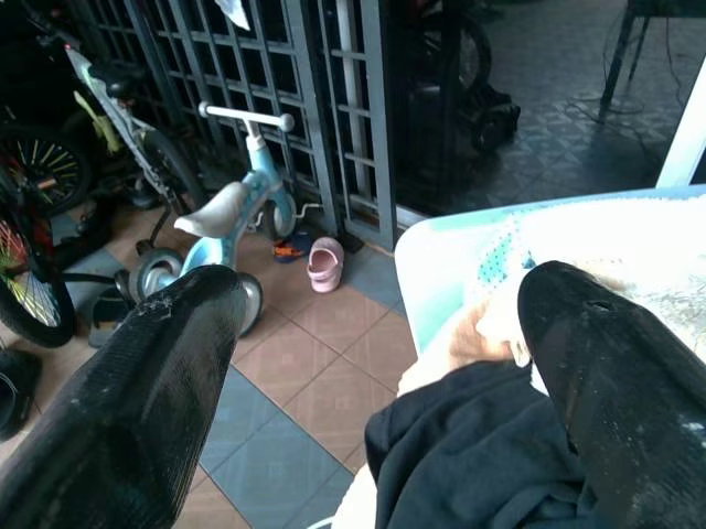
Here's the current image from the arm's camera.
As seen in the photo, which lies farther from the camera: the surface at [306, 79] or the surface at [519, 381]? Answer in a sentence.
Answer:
That would be the surface at [306, 79].
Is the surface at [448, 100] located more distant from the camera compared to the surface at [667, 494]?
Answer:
yes
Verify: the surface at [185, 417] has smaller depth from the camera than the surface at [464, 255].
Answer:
yes
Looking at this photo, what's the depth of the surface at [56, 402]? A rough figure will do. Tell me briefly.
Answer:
Roughly 6 centimeters from the viewpoint.
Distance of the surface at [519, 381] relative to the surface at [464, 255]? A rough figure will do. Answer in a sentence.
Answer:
My estimate is 13 centimeters.
